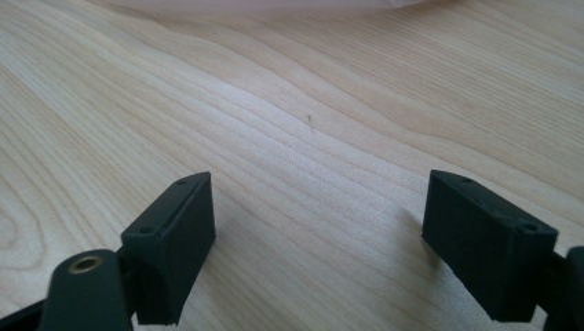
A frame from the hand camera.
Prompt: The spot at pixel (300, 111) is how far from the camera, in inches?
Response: Its depth is about 5.3in.

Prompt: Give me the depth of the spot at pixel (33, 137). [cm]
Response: Roughly 12.6cm.

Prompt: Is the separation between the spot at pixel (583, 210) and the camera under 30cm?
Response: Yep.

